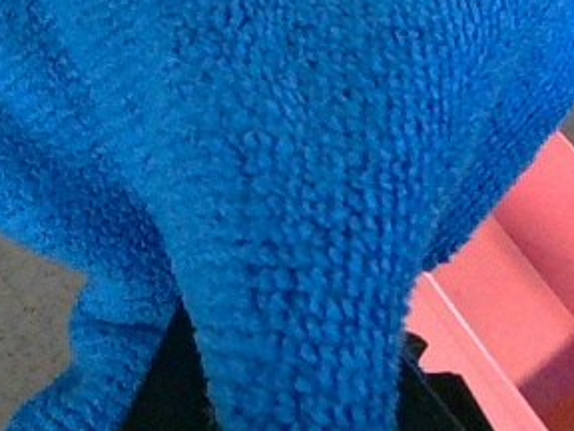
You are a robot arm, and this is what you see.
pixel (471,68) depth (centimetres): 9
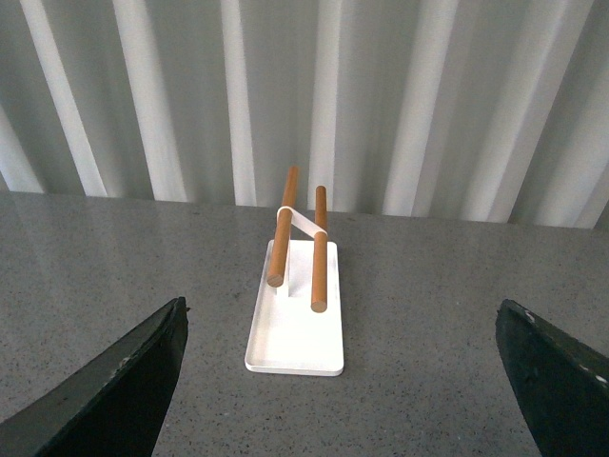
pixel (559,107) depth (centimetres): 63
